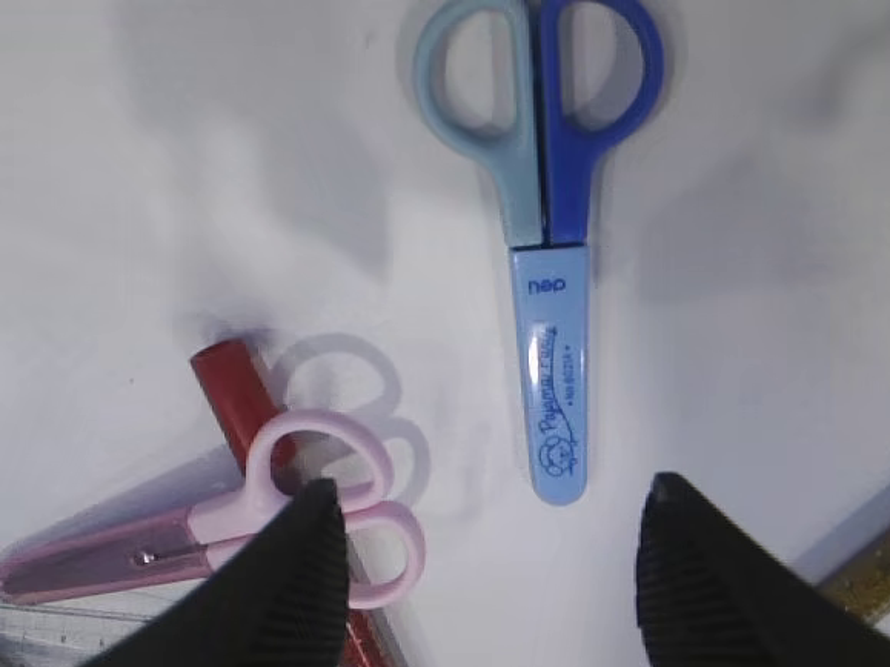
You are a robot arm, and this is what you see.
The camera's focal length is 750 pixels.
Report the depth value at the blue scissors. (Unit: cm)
16.7cm

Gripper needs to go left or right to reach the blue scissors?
right

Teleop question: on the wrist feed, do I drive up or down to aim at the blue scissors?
up

